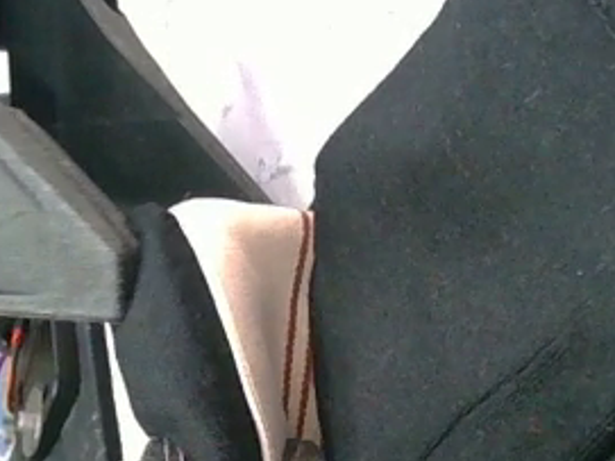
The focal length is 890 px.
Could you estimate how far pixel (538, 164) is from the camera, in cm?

Estimated at 11.1 cm.

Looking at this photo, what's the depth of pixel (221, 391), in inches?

Somewhere near 5.0 in.

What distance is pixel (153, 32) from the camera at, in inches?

Maybe 13.0 in.

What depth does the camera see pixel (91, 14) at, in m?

It's 0.206 m away.

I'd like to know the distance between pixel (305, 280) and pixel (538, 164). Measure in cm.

approx 5.6 cm

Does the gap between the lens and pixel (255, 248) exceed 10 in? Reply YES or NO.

NO.

